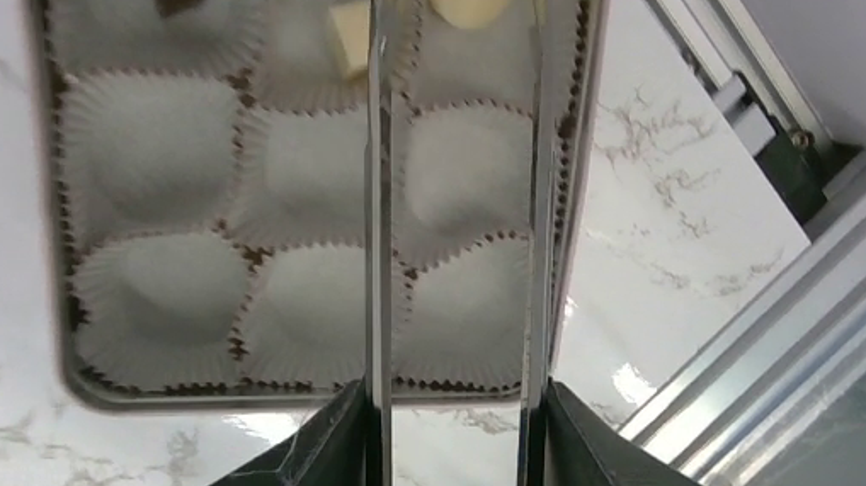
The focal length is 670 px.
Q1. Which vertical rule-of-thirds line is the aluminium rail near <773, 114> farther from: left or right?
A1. left

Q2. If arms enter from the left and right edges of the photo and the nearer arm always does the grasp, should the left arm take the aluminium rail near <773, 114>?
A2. no

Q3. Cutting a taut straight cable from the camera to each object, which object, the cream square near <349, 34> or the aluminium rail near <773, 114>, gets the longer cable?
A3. the aluminium rail

